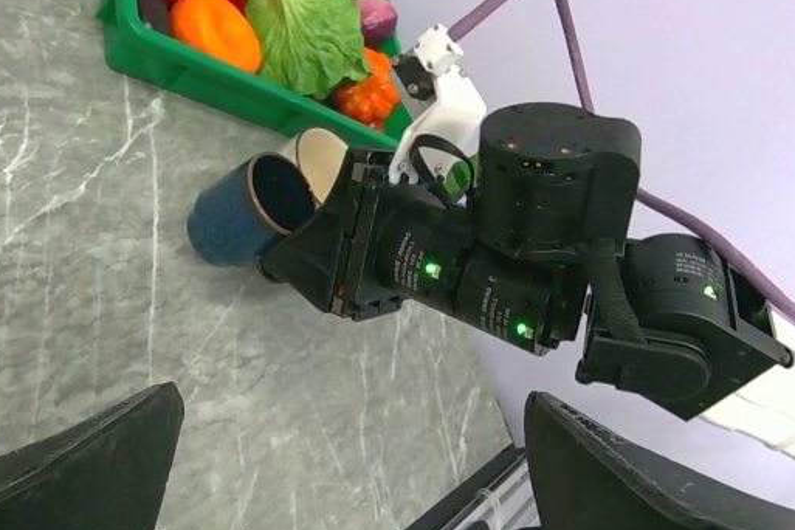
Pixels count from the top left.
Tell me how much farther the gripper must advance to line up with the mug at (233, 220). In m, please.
Around 0.234 m
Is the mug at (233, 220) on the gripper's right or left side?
Left
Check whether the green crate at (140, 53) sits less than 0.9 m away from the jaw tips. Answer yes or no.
Yes
